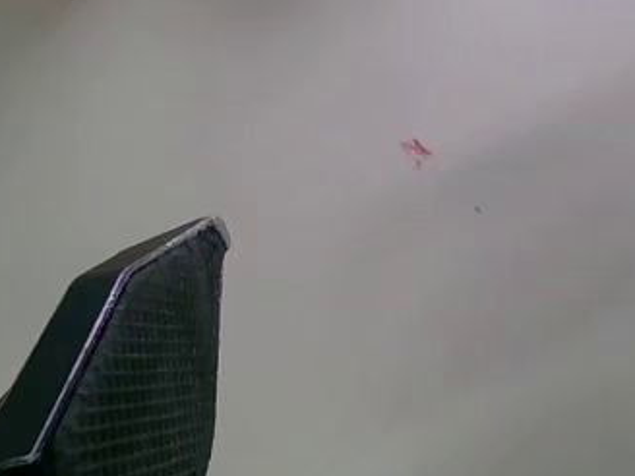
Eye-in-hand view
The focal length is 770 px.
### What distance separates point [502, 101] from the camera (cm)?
27.9 cm.

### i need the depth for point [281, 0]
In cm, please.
30.8 cm.

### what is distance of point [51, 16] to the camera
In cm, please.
31.1 cm.

